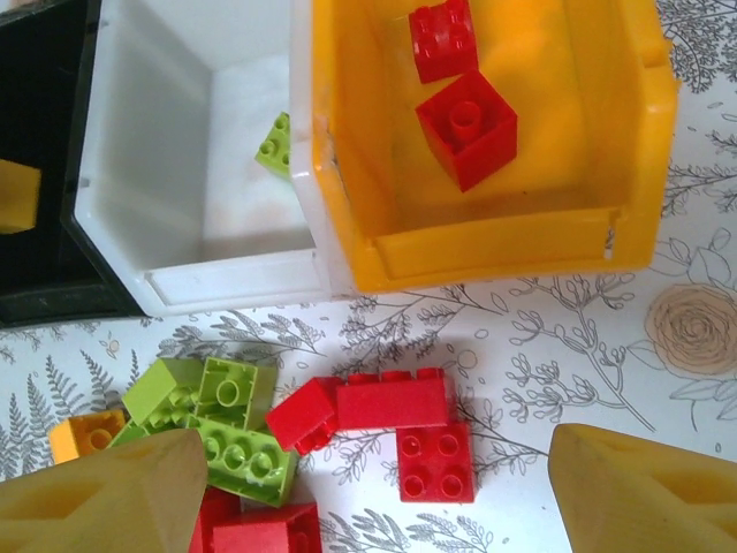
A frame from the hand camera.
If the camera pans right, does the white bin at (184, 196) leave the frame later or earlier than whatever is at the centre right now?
Earlier.
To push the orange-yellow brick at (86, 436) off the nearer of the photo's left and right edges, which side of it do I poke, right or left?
Right.
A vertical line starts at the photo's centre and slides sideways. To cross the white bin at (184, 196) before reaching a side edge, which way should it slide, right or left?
Left.
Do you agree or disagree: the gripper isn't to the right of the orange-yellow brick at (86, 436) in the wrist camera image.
Disagree.
